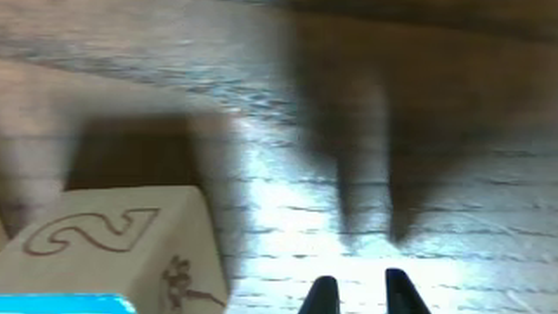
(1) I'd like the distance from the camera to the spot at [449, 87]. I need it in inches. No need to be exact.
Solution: 3 in.
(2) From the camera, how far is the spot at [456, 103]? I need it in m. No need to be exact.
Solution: 0.09 m.
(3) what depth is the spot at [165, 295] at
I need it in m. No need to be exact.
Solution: 0.09 m.
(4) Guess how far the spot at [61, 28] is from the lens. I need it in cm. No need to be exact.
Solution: 10 cm.
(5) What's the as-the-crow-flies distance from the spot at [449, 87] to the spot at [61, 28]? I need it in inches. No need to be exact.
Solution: 3 in.
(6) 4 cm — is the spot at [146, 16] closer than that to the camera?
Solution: No.
